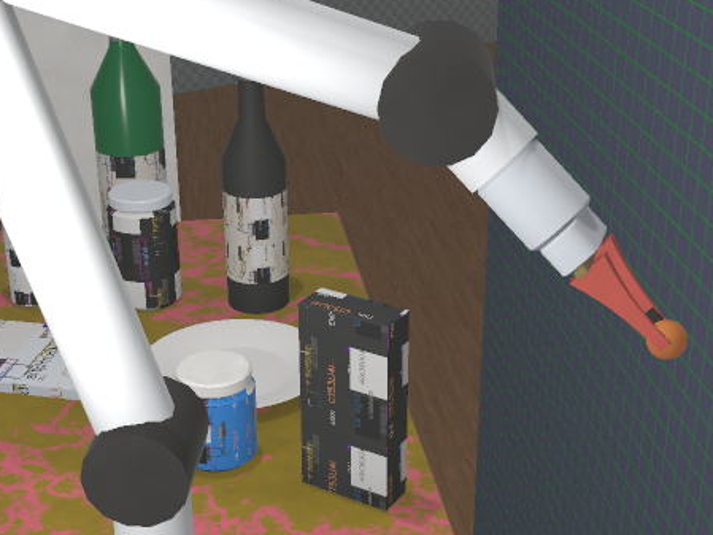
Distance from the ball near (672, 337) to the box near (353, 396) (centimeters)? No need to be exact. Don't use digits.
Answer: Thirty-three centimetres
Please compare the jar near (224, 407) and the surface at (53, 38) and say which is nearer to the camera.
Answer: The jar near (224, 407)
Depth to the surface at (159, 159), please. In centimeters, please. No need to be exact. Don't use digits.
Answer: One hundred sixty centimetres
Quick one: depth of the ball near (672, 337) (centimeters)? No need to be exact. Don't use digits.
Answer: Eighty-nine centimetres
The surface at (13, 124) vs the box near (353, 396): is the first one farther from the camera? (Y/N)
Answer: N
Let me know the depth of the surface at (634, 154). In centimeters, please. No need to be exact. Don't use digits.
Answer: One hundred twenty-six centimetres
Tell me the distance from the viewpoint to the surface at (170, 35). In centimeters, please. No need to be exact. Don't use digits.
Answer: Eighty-three centimetres
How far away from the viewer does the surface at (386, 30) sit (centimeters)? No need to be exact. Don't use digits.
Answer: Eighty-seven centimetres
